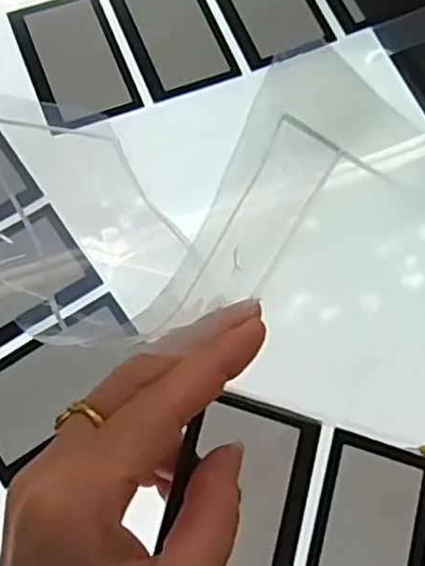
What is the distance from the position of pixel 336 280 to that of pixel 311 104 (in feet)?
0.334

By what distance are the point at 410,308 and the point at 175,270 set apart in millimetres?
115

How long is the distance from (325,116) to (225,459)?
213mm

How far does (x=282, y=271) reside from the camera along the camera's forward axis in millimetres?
345

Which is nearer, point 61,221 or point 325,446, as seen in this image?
point 325,446

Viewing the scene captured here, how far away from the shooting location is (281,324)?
33.5cm

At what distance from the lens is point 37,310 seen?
33.6 cm

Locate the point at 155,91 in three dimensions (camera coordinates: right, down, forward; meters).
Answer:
(-0.031, -0.105, 0.379)

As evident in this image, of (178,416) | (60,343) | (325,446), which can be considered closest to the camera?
(178,416)

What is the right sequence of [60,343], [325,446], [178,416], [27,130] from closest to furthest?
[178,416], [325,446], [60,343], [27,130]

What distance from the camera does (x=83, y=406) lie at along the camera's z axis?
0.216 metres

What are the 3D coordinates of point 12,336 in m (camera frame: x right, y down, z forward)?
(-0.095, 0.025, 0.331)

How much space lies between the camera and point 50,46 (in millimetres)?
385

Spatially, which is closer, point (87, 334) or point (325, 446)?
point (325, 446)

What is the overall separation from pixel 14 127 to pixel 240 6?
0.147 meters

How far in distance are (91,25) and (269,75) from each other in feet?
0.345

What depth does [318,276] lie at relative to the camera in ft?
1.134

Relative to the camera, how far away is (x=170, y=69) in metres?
0.384

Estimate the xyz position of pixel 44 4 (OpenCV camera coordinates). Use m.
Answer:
(-0.097, -0.160, 0.396)

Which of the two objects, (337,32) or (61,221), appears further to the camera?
(337,32)

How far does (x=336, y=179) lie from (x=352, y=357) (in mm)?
96

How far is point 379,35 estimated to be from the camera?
39.3cm

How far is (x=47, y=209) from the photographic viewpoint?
35.2cm
